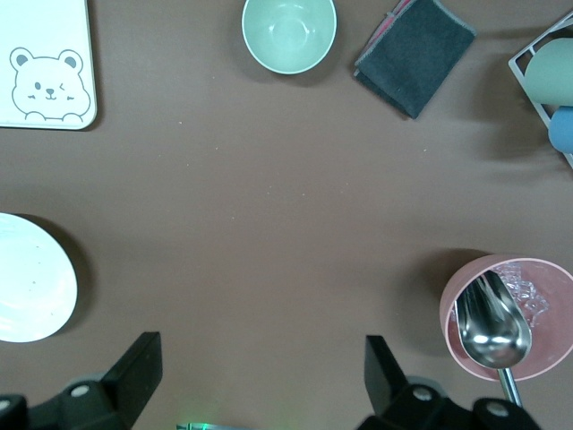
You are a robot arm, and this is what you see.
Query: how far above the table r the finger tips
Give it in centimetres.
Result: about 39.6 centimeters
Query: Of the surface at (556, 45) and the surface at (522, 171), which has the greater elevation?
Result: the surface at (556, 45)
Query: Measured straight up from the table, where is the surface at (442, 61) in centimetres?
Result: about 1.6 centimeters
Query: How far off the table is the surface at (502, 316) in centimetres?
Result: about 7.2 centimeters
